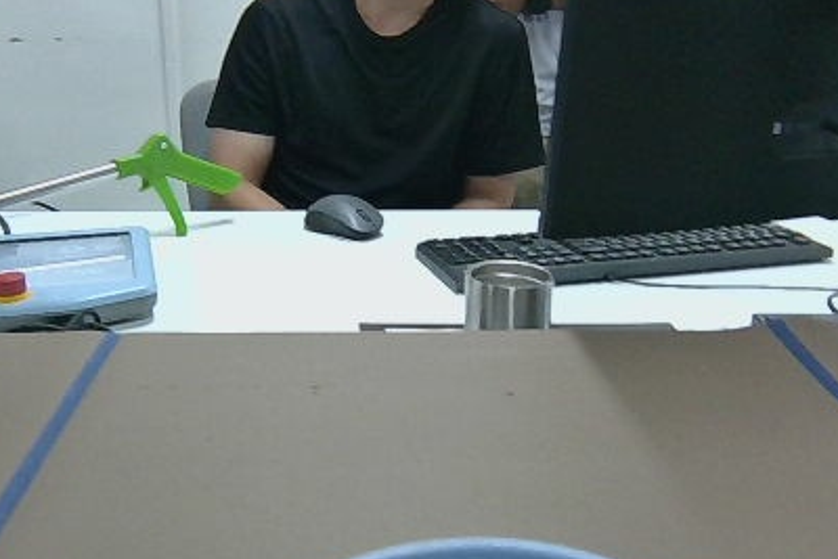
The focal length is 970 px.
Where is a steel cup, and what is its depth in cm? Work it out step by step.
Position in the image: (512, 294)
Opposite edges: (464, 295), (552, 295)
Span in the image = 552 − 464 = 88 px
Real span ≈ 5.7 cm
Distance from the camera = focal length × real span ÷ span in the image = 970 × 5.7 ÷ 88 = 62.8 cm
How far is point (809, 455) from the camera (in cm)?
44.9
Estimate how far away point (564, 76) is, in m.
0.617
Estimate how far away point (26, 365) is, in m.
0.537
